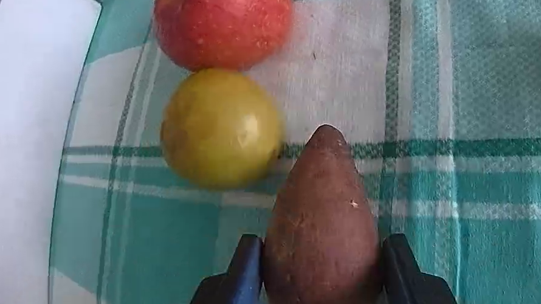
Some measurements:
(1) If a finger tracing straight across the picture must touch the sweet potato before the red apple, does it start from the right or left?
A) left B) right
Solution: B) right
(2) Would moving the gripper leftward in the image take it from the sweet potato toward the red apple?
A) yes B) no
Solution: A) yes
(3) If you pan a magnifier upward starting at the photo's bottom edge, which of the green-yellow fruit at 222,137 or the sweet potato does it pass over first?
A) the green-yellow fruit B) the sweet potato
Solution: B) the sweet potato
